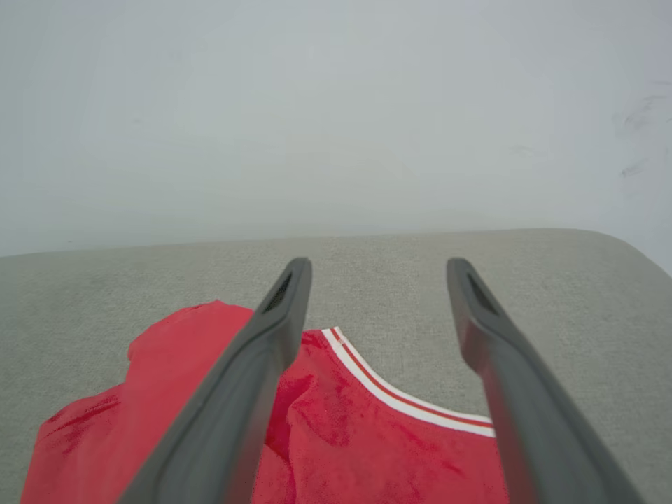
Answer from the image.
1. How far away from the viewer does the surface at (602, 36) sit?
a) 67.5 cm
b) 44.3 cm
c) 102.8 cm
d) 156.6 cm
b) 44.3 cm
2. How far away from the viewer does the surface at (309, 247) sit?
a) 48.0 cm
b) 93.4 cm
a) 48.0 cm
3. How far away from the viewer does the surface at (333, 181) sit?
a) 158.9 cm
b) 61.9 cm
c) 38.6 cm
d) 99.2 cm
b) 61.9 cm
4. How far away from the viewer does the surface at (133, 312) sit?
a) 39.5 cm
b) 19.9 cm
a) 39.5 cm
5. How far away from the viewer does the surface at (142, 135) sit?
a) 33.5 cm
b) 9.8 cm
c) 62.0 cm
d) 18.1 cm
c) 62.0 cm
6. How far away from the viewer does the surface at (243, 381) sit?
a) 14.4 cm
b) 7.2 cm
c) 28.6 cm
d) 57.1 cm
b) 7.2 cm
